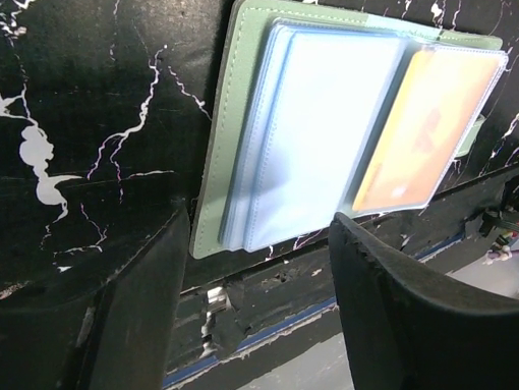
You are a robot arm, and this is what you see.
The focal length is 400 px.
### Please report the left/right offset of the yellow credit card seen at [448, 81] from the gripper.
That's 8.6 centimeters right.

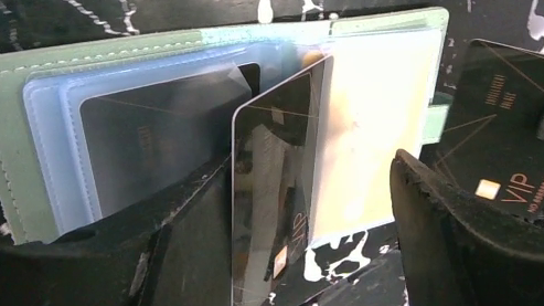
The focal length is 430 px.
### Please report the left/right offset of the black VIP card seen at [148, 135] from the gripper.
That's 4.9 centimeters left.

